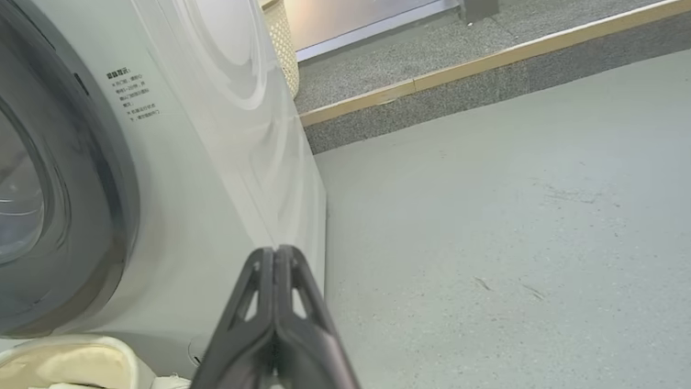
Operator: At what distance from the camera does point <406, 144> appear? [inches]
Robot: 45 in.
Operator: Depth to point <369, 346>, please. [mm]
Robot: 689 mm.
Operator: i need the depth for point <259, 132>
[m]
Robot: 0.60 m.
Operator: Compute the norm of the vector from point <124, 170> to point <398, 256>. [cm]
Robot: 54 cm.
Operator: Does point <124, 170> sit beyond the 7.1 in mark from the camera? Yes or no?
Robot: Yes.
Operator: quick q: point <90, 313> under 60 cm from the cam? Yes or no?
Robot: Yes.
